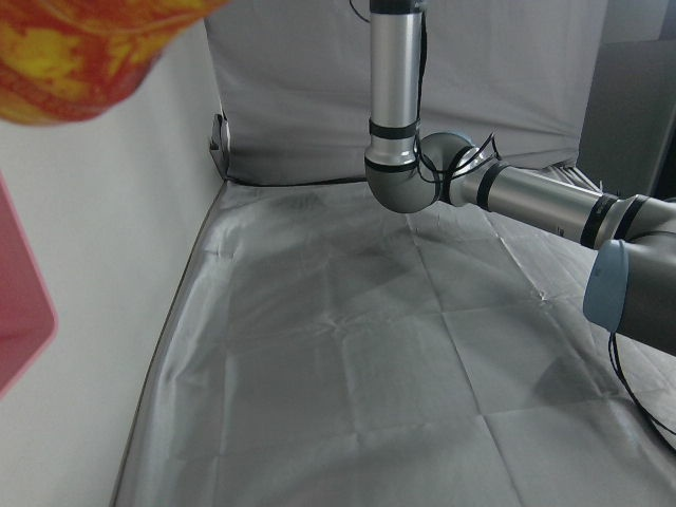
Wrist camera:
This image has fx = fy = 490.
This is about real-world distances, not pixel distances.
The estimated distance from the spot at <217, 430> to the spot at <216, 297> is 27 cm.
The spot at <292, 130> appears at a camera distance of 126 cm.
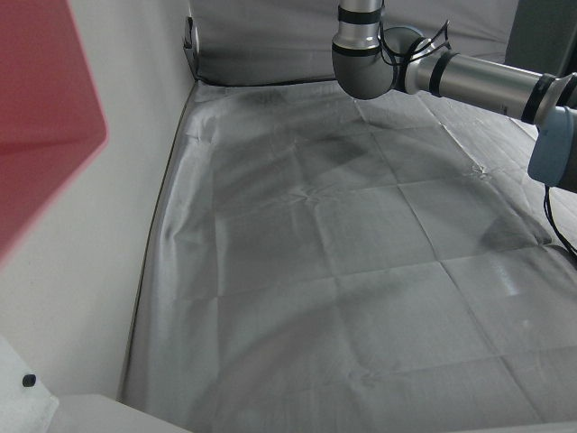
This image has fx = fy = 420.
The estimated distance from the spot at <479, 205> to the spot at <422, 186> is 11 cm.
The spot at <465, 154> appears at a camera distance of 91 cm.
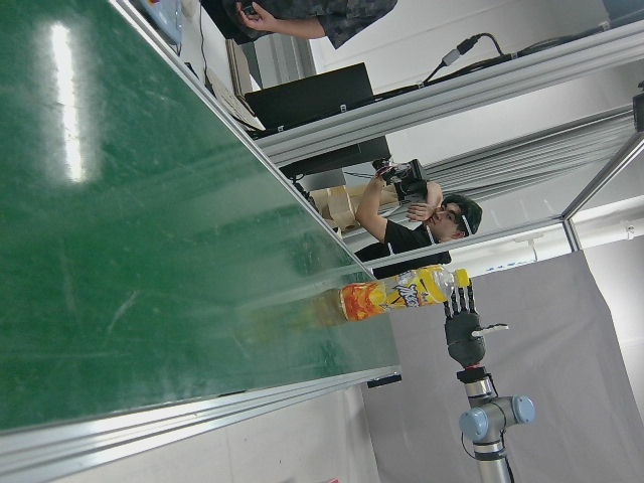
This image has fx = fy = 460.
The estimated distance from the spot at <394, 102> to the spot at <435, 417> is 134 cm.
The spot at <394, 102> appears at a camera distance of 74 cm.
